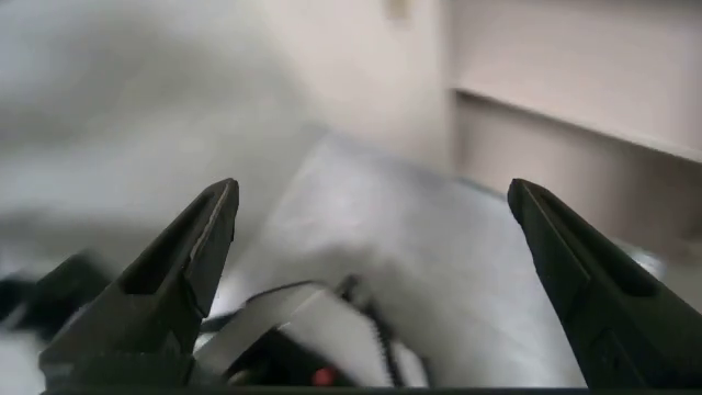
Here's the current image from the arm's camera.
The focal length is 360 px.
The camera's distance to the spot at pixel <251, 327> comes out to 70.5 cm.
